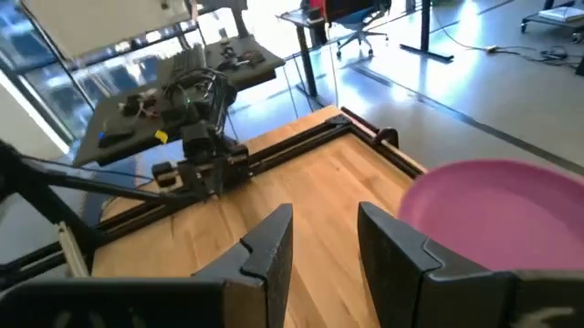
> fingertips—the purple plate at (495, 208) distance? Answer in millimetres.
296 millimetres
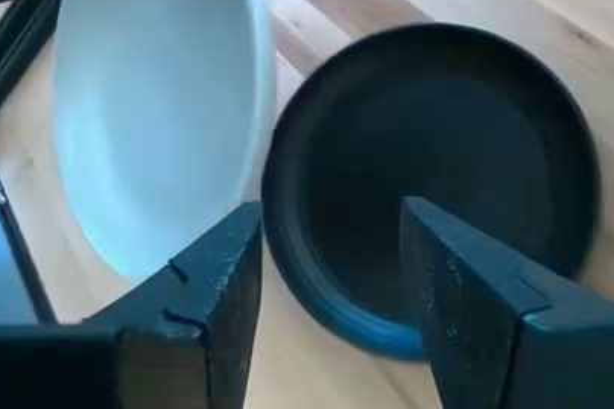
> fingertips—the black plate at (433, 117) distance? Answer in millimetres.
215 millimetres
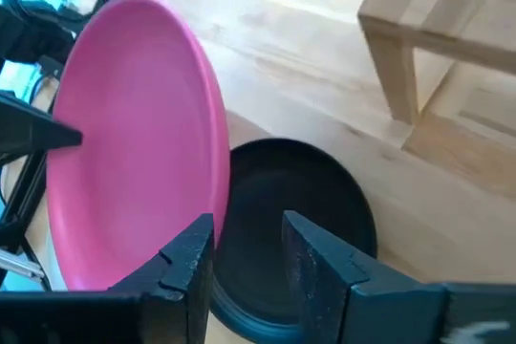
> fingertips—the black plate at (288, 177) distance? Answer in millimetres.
214 millimetres
